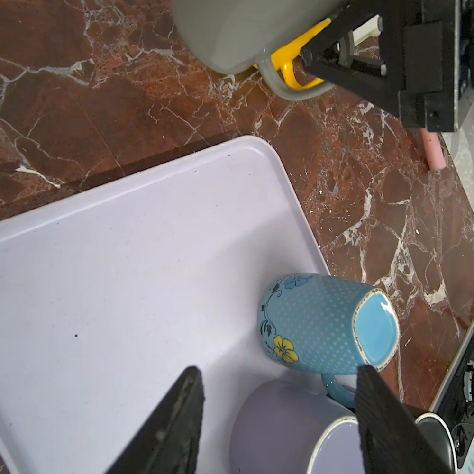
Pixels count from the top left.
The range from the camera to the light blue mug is 238 mm.
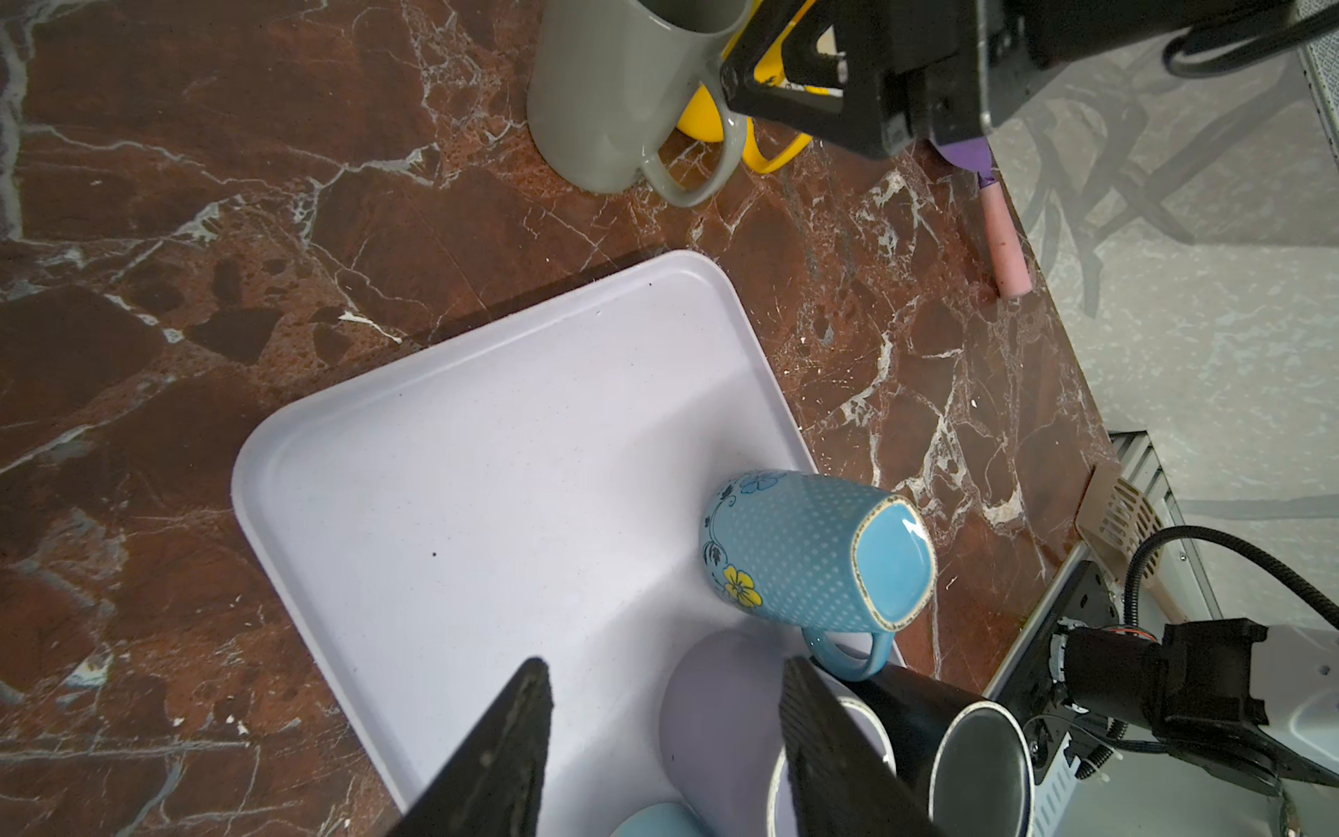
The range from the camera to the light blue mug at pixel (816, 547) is 210 mm.
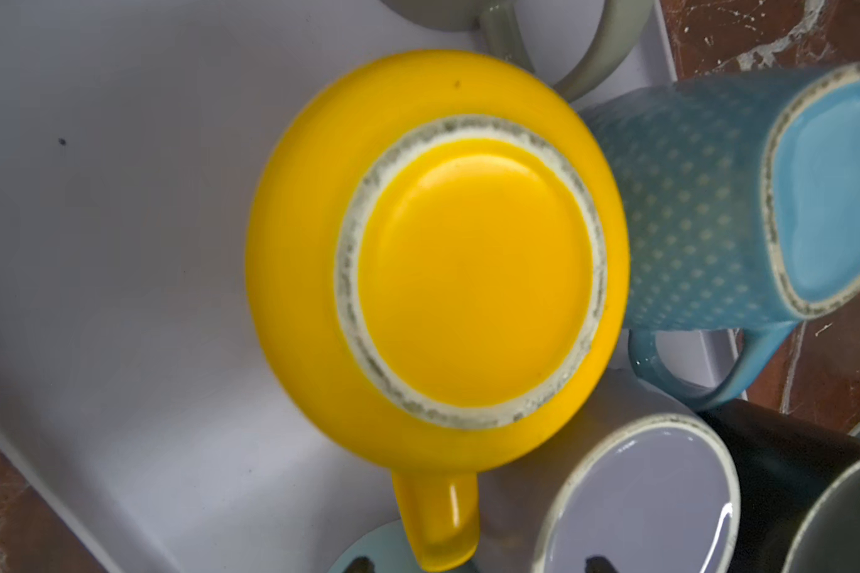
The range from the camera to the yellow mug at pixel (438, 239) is 71 mm.
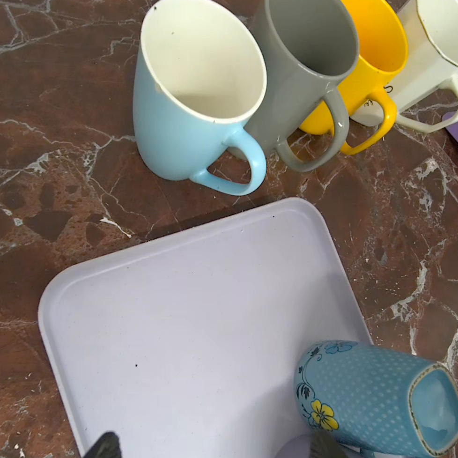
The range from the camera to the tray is 262 mm.
